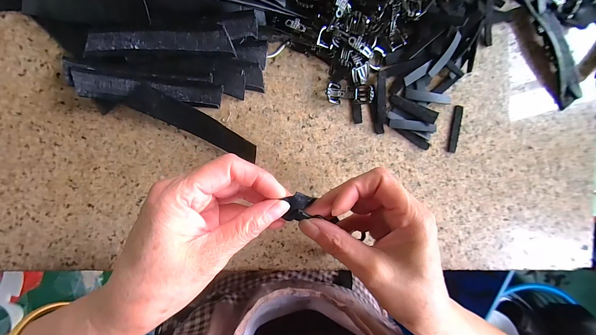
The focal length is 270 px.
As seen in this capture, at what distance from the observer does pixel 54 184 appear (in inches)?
9.18

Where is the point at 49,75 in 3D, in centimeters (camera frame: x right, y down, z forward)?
(-21.8, -8.0, 23.2)

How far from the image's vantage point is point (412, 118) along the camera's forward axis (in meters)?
0.258

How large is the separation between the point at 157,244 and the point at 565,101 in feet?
1.275

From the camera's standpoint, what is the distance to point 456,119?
265mm

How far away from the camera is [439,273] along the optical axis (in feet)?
0.559

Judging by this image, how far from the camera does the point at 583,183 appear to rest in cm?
28.2

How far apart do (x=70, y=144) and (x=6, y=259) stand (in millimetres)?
113

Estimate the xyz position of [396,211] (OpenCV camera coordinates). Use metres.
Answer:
(0.062, 0.028, 0.169)

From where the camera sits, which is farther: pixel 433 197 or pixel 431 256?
pixel 433 197

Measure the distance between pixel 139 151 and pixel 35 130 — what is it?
87 millimetres

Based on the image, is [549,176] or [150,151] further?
[549,176]

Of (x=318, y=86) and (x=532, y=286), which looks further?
(x=532, y=286)

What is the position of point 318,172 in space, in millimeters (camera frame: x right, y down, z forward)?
(20, 4, 255)

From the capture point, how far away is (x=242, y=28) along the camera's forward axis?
21.9cm

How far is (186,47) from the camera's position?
0.731 feet

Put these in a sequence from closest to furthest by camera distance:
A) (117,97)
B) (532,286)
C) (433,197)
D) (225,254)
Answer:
1. (225,254)
2. (117,97)
3. (433,197)
4. (532,286)

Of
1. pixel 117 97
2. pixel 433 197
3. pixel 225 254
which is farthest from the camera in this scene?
pixel 433 197

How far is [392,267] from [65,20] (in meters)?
0.316

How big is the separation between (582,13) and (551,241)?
0.233 meters

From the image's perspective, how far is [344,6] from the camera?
0.223 metres

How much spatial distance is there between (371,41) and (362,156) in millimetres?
107

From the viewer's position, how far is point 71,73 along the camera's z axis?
0.704ft
